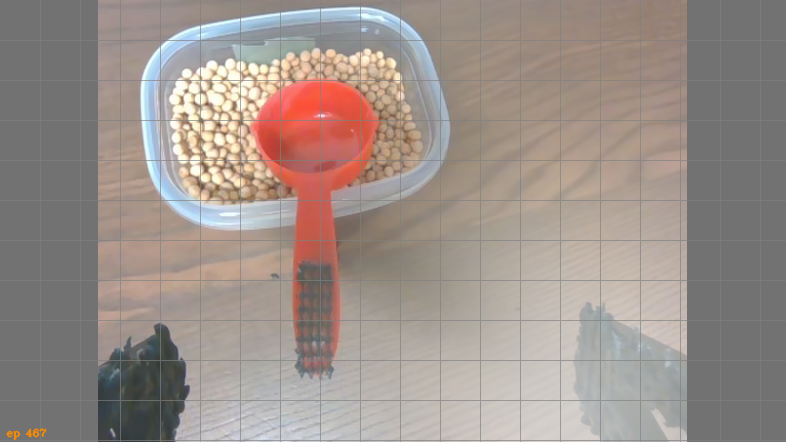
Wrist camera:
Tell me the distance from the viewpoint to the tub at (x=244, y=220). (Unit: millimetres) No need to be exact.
193 mm

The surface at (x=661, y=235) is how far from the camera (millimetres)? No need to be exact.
311 mm

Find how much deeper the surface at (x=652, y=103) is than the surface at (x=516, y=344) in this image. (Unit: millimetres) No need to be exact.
74 mm

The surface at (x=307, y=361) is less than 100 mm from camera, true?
no

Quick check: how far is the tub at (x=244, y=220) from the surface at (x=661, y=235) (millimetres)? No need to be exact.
301 mm

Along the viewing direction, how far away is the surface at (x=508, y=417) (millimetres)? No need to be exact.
257 mm

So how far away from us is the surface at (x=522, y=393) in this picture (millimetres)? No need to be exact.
262 mm

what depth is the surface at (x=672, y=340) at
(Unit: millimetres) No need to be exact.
290 mm

